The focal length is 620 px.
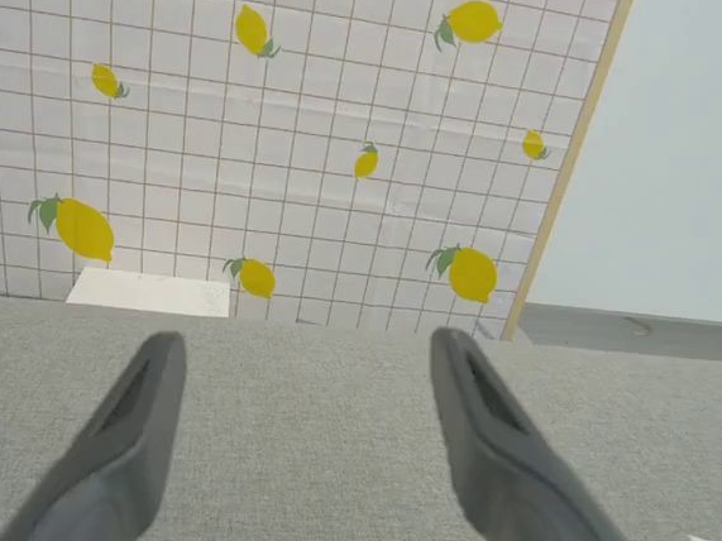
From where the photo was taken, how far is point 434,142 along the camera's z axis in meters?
0.909

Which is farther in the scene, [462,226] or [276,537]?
[462,226]

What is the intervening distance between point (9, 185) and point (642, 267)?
1127 millimetres

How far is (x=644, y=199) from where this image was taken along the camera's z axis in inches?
47.33

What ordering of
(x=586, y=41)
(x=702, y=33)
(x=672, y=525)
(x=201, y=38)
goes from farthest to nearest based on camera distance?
(x=702, y=33)
(x=586, y=41)
(x=201, y=38)
(x=672, y=525)

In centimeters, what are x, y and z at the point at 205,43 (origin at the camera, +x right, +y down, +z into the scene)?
(-20.1, -29.2, 79.7)

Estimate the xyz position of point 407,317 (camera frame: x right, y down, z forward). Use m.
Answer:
(0.073, 0.077, 1.022)

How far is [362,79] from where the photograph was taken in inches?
33.64

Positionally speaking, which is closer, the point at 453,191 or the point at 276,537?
the point at 276,537

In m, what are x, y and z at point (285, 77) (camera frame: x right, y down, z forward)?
(-0.102, -0.257, 0.835)

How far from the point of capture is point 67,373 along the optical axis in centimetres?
33.3

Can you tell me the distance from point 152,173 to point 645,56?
81.2cm

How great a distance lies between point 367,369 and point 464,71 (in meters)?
0.598

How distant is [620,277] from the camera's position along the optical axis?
4.168 feet

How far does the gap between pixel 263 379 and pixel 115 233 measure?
0.613 m

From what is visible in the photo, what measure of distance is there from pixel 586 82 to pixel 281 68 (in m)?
0.422

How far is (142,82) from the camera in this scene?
0.801 metres

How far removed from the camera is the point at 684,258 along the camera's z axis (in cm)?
127.8

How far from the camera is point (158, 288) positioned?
2.930 ft

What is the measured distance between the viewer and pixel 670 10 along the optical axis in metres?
1.060

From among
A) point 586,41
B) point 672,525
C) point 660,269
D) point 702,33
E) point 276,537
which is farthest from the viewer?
point 660,269

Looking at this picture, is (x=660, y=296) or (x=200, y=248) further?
(x=660, y=296)

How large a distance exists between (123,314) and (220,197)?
0.488 metres
